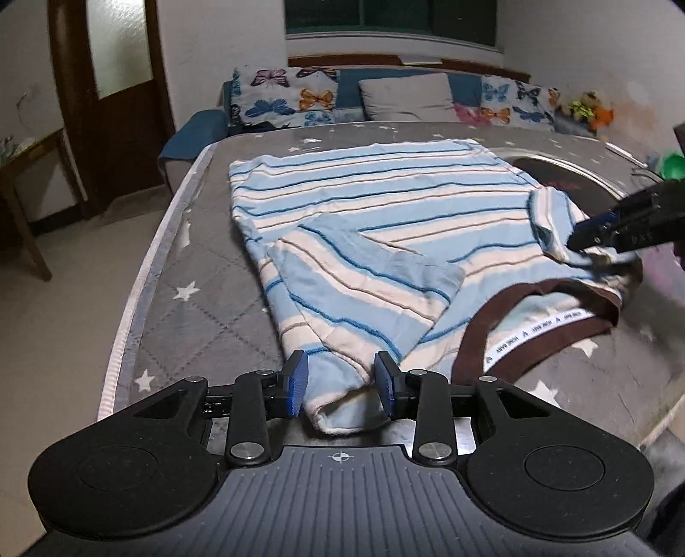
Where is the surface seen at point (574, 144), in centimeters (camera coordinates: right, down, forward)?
(62.8, -38.0, 63.9)

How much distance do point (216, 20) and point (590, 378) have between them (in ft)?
7.483

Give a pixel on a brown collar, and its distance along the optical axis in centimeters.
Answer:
(505,316), 19.8 centimeters

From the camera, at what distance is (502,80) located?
171.2 centimetres

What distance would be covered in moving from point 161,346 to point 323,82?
1.843 m

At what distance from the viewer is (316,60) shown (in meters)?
1.765

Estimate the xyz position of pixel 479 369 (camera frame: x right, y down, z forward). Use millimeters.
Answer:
(76, 47, 163)

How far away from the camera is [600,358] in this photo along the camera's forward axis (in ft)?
0.561

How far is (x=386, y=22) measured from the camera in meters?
2.082

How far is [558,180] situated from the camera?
1.405 feet

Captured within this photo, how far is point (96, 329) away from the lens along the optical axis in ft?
3.698

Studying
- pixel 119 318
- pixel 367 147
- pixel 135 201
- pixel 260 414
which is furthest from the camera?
pixel 135 201

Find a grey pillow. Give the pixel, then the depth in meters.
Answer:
(406, 97), 1.691 meters

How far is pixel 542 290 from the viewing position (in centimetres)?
21.1

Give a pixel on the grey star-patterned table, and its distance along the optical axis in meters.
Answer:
[193, 308], 0.230 meters

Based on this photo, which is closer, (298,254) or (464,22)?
(298,254)

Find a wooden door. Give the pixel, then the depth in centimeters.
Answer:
(116, 98), 162.7 centimeters

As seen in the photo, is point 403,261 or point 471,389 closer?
point 471,389

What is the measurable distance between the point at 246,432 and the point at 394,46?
9.419 feet

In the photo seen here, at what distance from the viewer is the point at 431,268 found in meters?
0.213

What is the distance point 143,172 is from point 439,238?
2.542 meters
